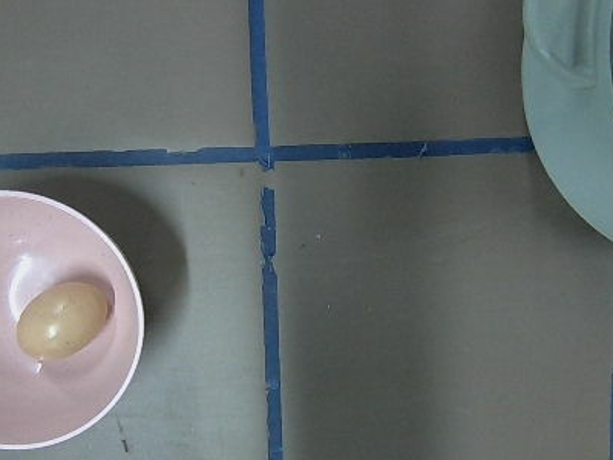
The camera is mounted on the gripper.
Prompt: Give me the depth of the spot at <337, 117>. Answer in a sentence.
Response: It's 464 millimetres away.

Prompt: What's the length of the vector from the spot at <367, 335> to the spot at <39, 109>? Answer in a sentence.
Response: It comes to 259 millimetres.

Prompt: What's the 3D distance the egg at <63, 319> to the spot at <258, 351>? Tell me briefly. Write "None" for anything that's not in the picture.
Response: roughly 128 millimetres

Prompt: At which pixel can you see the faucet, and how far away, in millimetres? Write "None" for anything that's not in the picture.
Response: None

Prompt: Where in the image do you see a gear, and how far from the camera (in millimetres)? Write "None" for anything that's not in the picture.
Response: None

